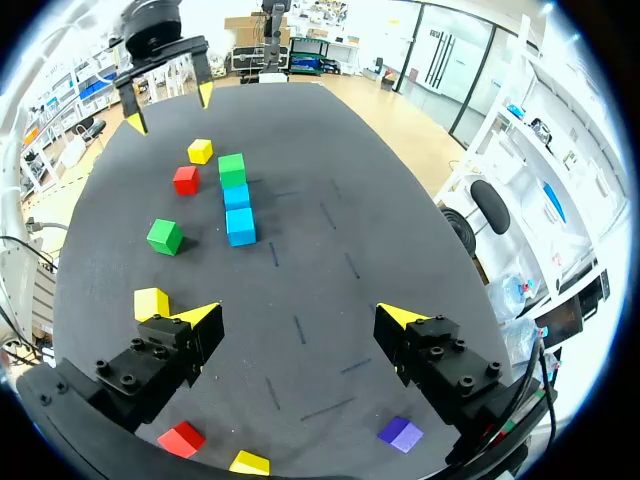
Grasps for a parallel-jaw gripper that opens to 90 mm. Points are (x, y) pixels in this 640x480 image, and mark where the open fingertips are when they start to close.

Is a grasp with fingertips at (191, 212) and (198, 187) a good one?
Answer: No

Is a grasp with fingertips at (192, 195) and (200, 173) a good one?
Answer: Yes

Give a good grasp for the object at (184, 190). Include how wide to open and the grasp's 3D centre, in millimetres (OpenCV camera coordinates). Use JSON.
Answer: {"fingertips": [[172, 186], [205, 182]], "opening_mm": 54, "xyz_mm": [-173, -72, 270]}

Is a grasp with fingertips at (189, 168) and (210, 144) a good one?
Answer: Yes

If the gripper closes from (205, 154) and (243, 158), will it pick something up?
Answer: No

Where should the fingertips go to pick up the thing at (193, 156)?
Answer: [[183, 155], [218, 159]]

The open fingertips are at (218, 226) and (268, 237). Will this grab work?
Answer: Yes

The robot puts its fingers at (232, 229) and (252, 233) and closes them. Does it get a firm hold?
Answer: No

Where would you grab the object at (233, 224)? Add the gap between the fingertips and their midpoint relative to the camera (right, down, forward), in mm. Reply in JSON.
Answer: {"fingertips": [[221, 234], [263, 228]], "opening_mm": 51, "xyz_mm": [-76, -2, 239]}

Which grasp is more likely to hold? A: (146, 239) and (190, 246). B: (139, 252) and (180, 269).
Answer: A

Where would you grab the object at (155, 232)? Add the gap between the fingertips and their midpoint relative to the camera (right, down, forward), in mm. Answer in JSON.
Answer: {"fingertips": [[150, 248], [183, 246]], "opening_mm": 48, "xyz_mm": [-167, 17, 212]}

